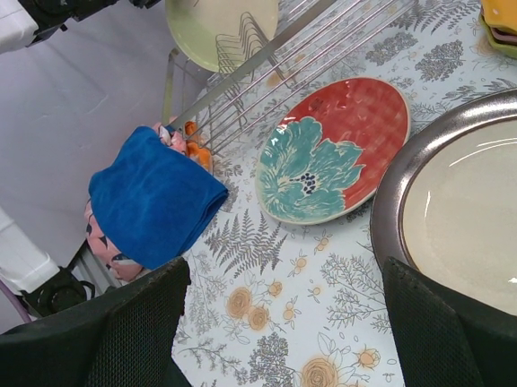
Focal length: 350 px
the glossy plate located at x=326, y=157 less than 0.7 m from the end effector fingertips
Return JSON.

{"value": true}

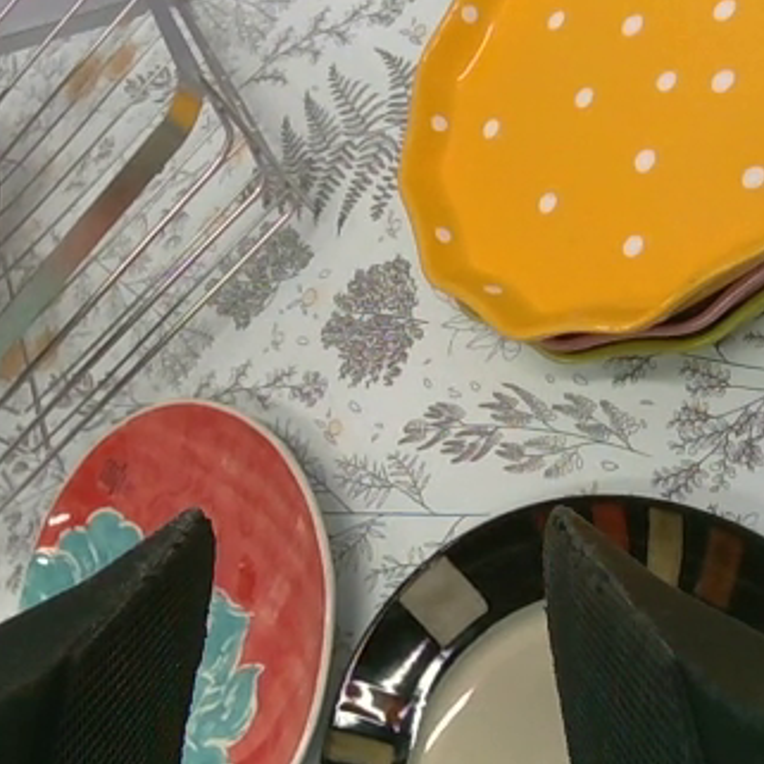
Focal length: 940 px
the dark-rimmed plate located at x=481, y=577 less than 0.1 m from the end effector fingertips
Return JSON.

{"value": false}

